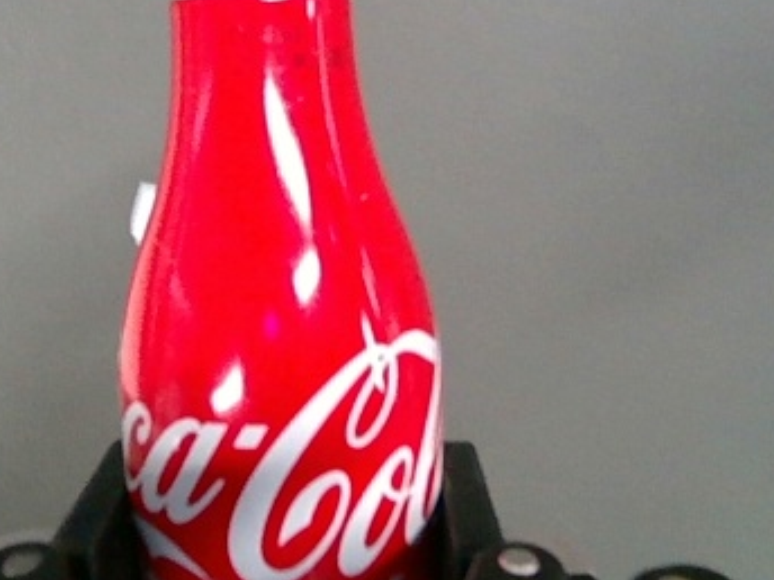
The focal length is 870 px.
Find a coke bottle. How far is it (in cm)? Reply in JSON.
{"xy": [277, 342], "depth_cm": 11.6}
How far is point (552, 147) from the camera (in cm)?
45.5
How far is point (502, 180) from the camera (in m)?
0.455
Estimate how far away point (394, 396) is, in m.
0.122
